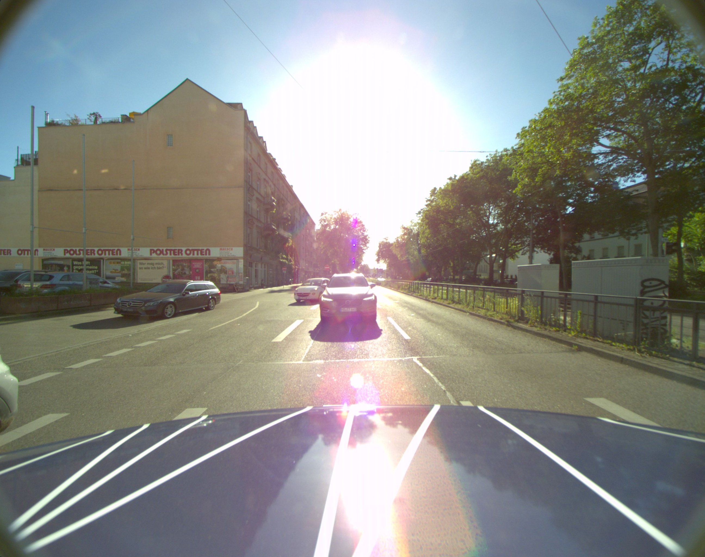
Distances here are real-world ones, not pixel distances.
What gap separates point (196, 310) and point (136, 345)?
5.52m

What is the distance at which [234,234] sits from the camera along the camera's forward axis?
86.4 feet

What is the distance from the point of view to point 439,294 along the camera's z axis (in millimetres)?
15007

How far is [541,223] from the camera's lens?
3636 cm

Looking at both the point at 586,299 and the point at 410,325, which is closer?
the point at 586,299

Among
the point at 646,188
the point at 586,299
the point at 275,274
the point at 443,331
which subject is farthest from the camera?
the point at 275,274

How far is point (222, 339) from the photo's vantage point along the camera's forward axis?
697cm

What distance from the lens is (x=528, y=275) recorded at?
733 centimetres

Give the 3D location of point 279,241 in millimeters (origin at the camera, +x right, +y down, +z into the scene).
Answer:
(-11788, -6205, 39117)

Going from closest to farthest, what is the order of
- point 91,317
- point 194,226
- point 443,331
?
point 443,331, point 91,317, point 194,226

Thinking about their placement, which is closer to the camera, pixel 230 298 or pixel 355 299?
pixel 355 299

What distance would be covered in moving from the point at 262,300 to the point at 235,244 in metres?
11.5

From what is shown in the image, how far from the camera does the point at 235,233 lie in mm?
26305

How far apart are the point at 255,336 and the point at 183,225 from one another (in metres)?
26.2

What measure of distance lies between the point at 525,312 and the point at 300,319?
7.63 m

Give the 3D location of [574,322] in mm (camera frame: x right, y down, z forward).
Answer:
(5150, 959, 5791)

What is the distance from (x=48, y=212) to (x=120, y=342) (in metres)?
37.0

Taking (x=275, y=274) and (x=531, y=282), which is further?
(x=275, y=274)

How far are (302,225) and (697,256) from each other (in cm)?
5983

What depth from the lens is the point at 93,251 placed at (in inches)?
1100

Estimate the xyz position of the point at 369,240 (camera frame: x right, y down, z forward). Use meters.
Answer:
(4.26, -11.07, 67.22)

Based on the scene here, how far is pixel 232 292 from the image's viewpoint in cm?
2389

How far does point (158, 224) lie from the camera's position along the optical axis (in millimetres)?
27098
